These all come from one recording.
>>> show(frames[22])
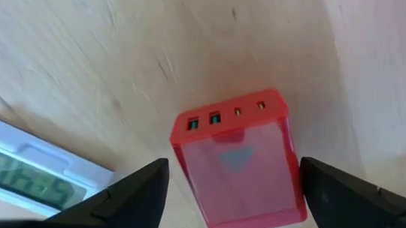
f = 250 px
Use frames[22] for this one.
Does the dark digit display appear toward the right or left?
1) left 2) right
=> 1)
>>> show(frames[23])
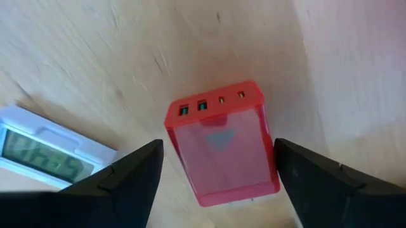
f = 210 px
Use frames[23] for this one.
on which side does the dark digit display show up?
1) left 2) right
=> 1)
